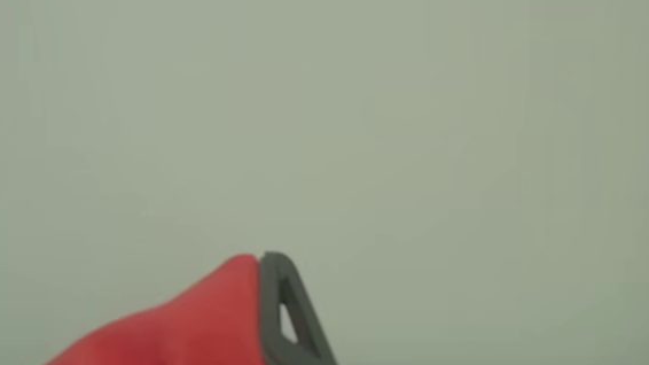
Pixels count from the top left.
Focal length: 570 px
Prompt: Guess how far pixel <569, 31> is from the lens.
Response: Estimated at 0.62 m.

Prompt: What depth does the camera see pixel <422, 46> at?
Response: It's 0.58 m away.

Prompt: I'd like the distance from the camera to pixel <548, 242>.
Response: Around 0.68 m.

